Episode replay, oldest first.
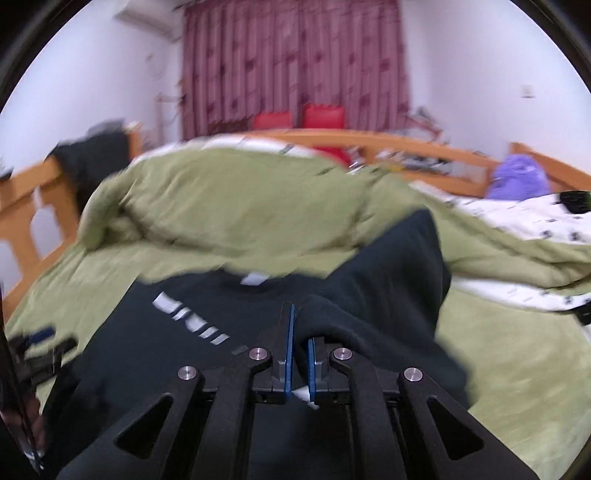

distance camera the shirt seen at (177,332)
29.2 centimetres.
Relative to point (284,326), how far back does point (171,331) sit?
19.1 centimetres.
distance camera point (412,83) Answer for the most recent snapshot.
165.9 centimetres.
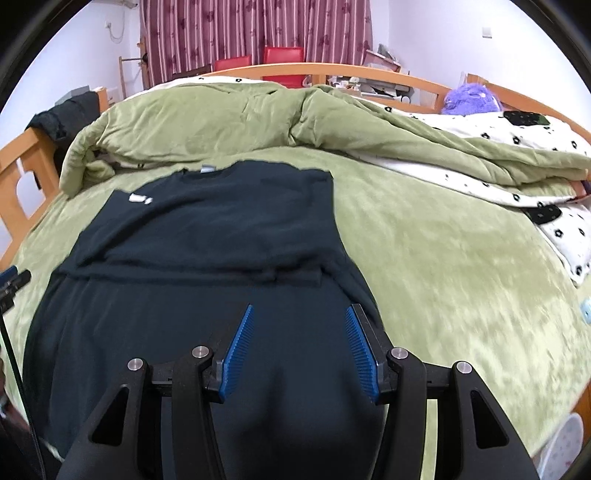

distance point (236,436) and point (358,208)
36.0 centimetres.
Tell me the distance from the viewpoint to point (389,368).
7.2 centimetres.
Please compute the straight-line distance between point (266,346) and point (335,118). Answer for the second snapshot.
53.0 centimetres.
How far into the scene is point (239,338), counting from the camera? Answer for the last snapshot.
9.0 centimetres.
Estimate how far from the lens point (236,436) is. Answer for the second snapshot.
13.9 centimetres.
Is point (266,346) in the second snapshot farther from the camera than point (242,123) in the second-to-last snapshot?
Nope.
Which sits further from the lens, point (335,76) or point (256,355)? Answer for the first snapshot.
Point (335,76).
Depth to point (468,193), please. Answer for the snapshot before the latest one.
89.7 centimetres.
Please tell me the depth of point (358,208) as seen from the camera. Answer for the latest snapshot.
37.1 centimetres.
